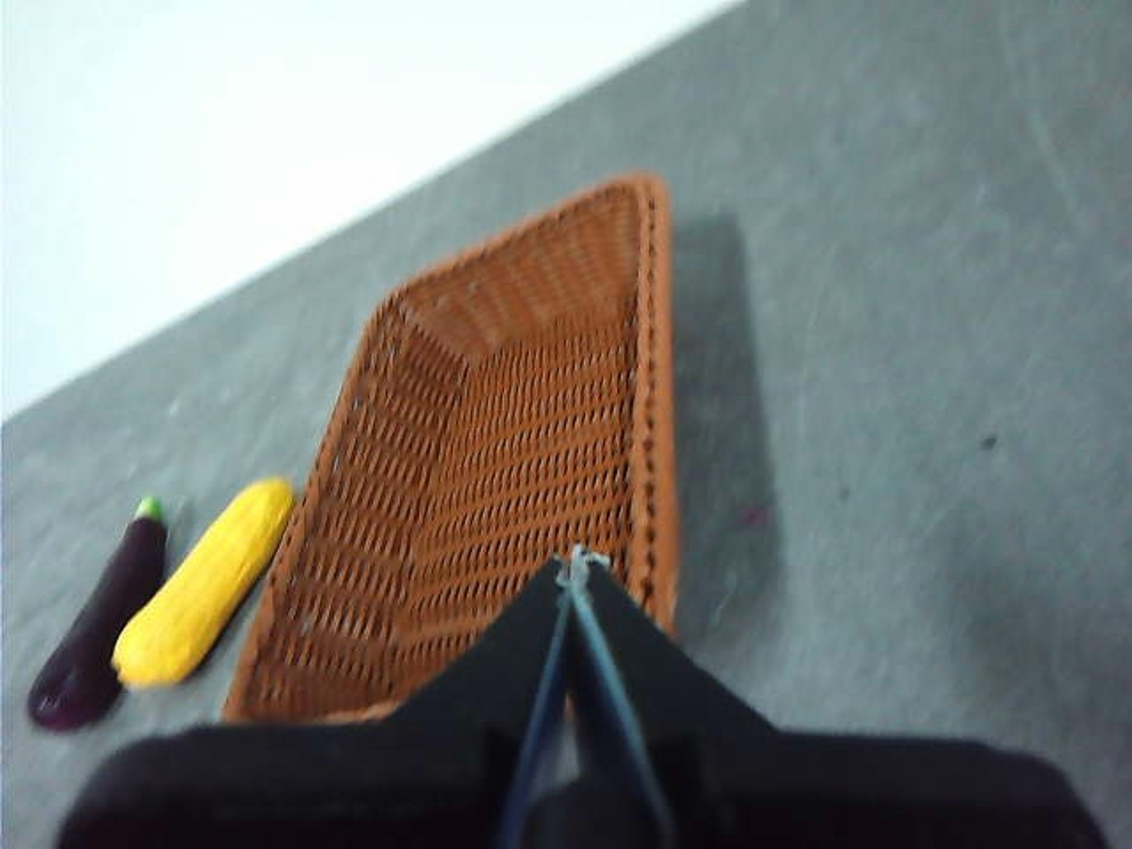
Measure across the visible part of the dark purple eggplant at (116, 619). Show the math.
Real span ≈ 14.3 cm
Edge pixels: (51, 729), (165, 538)
Apparent span = √((165 − 51)² + (729 − 538)²) = 222 px
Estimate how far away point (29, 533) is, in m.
0.711
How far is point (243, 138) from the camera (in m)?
0.745
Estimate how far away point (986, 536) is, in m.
0.267
